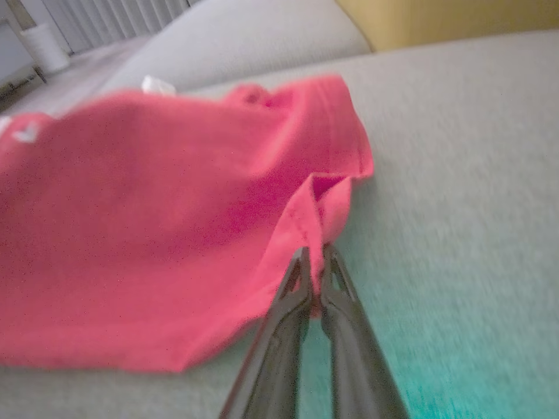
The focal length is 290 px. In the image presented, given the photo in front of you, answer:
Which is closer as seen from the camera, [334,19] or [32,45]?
[334,19]

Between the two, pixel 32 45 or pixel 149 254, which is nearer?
pixel 149 254

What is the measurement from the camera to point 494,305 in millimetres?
98

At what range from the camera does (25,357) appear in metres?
0.129

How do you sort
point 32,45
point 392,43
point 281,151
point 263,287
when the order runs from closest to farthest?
point 263,287
point 281,151
point 392,43
point 32,45

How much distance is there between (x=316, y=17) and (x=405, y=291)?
0.673 meters

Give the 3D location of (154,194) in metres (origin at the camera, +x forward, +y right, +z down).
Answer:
(0.146, -0.060, -0.007)

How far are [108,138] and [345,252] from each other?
0.125 meters

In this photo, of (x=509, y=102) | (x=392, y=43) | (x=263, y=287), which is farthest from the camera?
(x=392, y=43)

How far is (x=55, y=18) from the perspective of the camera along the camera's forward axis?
3370 millimetres

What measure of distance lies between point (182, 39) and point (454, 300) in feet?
2.374

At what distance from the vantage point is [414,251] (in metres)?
0.121

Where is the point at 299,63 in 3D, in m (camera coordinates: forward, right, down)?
(0.515, 0.036, -0.251)

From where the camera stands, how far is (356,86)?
247 millimetres

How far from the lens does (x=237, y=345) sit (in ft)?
0.366

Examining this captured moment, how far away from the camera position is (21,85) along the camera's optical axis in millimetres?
2772

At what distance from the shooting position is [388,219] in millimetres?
136

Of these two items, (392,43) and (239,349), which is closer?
(239,349)

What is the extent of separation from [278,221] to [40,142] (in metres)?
0.118

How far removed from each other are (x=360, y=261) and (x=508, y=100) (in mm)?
169

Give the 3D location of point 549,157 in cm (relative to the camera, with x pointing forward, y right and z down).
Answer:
(14.0, 14.6, -2.9)

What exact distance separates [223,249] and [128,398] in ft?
0.228

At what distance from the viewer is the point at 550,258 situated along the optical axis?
10.3 cm
